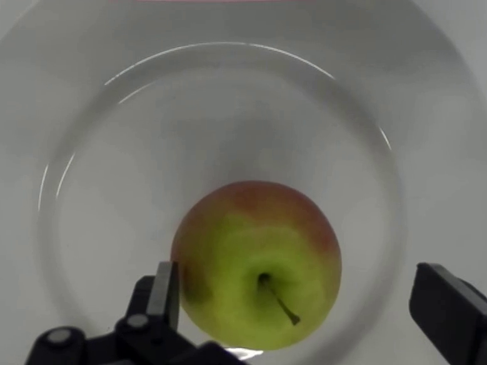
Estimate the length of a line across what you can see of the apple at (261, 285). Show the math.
Physical size ~ 6.2 cm
Edges: (241, 182), (274, 349)
Size in the image = sqrt((274 - 241)**2 + (349 - 182)**2) = 170 px
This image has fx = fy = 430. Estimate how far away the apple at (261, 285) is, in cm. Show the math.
Distance = focal length * physical size / size in the image = 430 * 6.2 / 170 = 15.7 cm
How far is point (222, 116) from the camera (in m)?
0.198
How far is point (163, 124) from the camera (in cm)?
19.8
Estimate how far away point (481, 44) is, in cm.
20.1
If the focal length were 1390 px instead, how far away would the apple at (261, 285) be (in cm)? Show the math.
Distance = focal length * physical size / size in the image = 1390 * 6.2 / 170 = 50.7 cm
